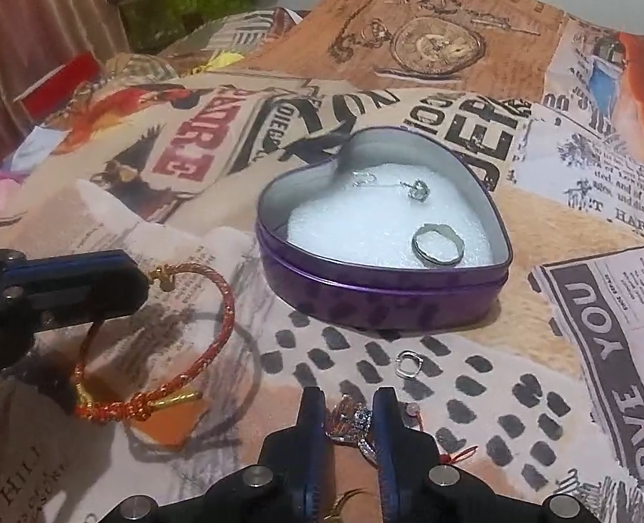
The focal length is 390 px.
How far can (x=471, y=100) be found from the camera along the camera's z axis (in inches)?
9.88

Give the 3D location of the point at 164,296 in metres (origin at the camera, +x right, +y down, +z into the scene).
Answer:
(-0.067, 0.014, 0.158)

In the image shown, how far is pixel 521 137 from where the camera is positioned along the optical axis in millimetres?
226

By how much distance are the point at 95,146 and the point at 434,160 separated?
275 mm

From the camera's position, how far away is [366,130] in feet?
0.611

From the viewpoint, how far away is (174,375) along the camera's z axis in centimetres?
13.5

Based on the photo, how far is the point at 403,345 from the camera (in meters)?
0.148

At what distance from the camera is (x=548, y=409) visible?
4.68 inches

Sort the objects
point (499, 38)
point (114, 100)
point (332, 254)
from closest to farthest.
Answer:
point (332, 254) → point (114, 100) → point (499, 38)

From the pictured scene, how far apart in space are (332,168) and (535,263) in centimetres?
10.5

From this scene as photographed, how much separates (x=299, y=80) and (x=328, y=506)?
0.475 m

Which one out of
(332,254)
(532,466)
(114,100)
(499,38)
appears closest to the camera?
(532,466)

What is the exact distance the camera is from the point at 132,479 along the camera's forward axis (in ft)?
0.344

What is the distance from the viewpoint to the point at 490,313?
153 millimetres

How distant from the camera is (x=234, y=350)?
0.142 meters

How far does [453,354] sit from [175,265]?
0.121 meters

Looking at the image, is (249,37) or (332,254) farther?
(249,37)

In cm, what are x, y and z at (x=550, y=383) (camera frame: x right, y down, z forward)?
(8.7, 4.5, 12.6)

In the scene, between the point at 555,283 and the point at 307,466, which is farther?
the point at 555,283

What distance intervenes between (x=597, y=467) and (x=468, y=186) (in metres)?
0.128

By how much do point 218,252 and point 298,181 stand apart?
0.049 metres

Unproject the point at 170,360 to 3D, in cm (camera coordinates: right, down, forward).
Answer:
(-5.8, 3.7, 13.9)

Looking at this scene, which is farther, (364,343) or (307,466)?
(364,343)
